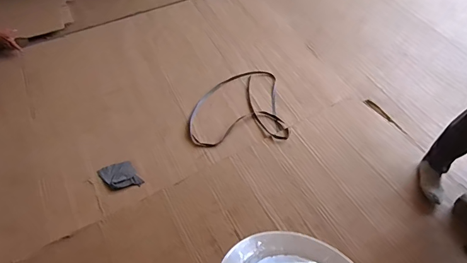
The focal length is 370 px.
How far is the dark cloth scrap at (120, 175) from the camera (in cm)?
154.9
